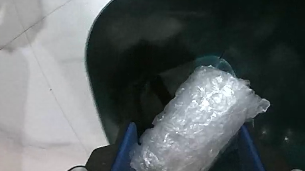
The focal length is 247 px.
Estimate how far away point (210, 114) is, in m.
0.110
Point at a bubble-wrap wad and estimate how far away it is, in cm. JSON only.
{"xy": [197, 132], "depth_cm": 10.7}
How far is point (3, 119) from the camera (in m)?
0.384
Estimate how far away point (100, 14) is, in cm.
15.8
